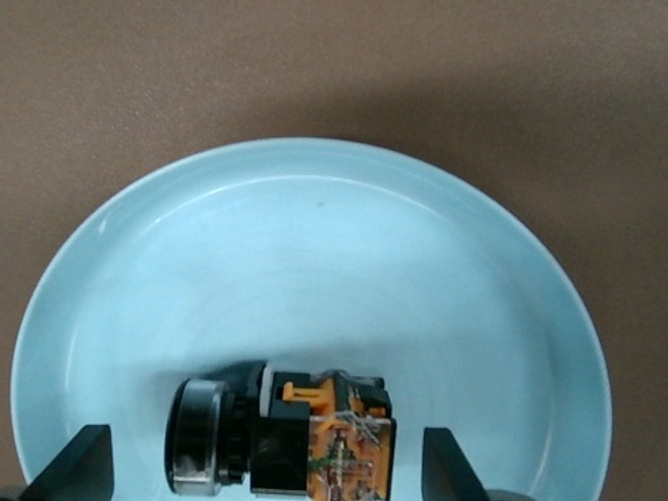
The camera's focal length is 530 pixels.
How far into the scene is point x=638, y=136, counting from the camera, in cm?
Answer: 16.1 centimeters
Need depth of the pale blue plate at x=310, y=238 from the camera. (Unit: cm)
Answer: 16.6 centimeters
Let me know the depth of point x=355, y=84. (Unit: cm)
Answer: 15.9 centimeters
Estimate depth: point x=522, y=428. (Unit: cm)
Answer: 17.5 centimeters
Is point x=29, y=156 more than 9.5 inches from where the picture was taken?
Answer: no
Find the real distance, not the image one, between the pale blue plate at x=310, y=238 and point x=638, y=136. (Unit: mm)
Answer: 102 millimeters
